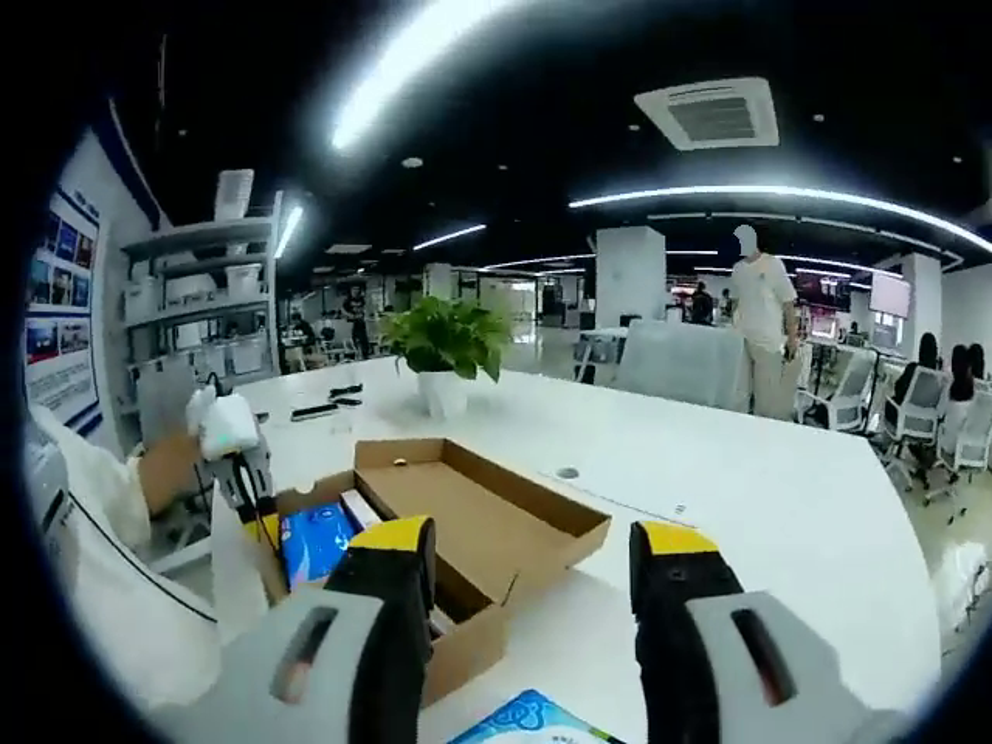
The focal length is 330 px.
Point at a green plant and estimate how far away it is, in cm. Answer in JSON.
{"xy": [456, 337], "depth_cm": 82.4}
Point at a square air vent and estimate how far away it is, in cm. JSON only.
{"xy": [693, 124], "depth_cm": 162.2}
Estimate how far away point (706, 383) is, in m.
0.976
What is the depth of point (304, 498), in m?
0.335
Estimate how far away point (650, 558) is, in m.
0.079
